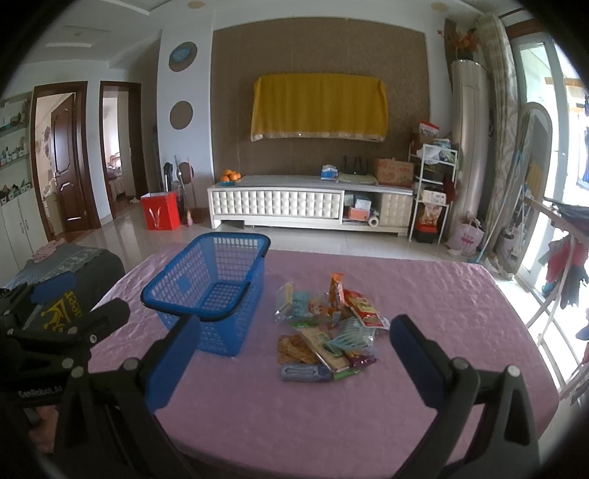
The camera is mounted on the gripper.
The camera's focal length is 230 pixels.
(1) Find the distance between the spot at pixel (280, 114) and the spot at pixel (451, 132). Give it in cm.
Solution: 155.7 cm
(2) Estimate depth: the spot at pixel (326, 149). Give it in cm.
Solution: 180.8 cm
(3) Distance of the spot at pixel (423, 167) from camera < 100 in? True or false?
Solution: true
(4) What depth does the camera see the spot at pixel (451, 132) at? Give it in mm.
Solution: 1479 mm
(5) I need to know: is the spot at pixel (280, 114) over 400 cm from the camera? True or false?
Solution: false
